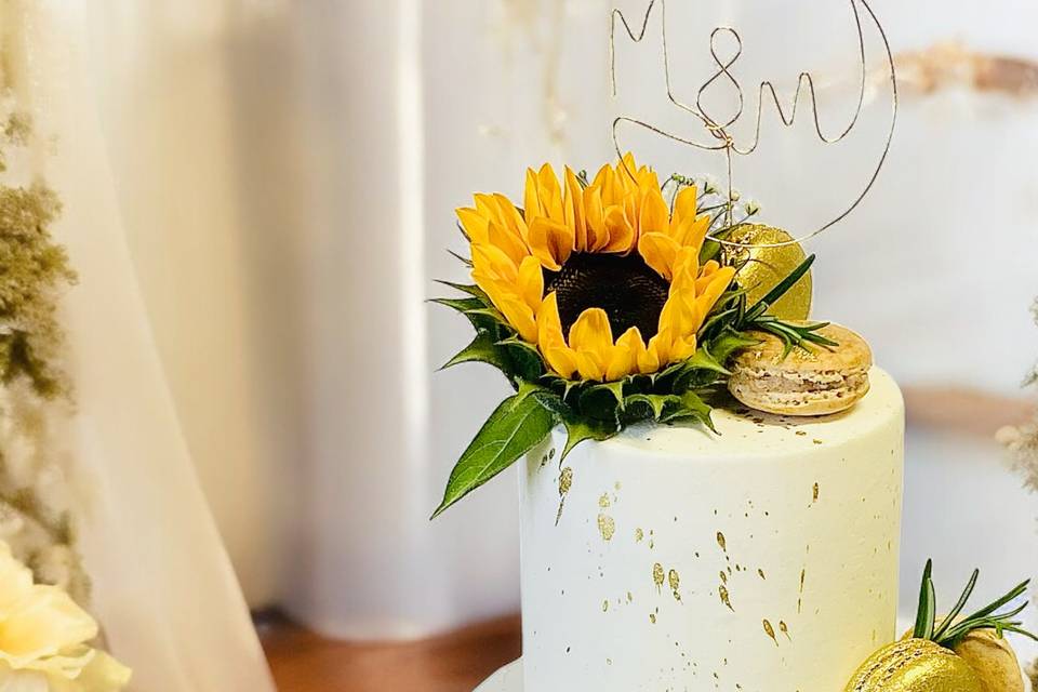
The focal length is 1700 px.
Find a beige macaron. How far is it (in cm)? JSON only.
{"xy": [802, 374], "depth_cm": 50.1}
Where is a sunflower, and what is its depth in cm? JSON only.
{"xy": [598, 270], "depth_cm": 52.3}
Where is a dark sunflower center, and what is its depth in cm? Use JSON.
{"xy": [610, 291], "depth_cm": 51.8}
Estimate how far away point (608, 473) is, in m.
0.501
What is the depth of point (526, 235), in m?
0.517
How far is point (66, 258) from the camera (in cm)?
57.8
